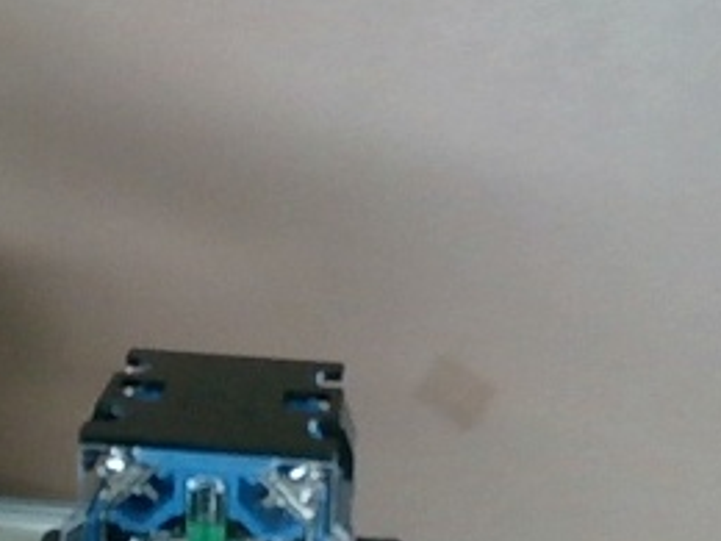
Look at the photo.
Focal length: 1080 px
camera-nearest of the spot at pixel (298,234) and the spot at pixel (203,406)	The spot at pixel (203,406).
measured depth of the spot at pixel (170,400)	15 cm.
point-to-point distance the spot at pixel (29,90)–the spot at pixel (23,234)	6 cm.
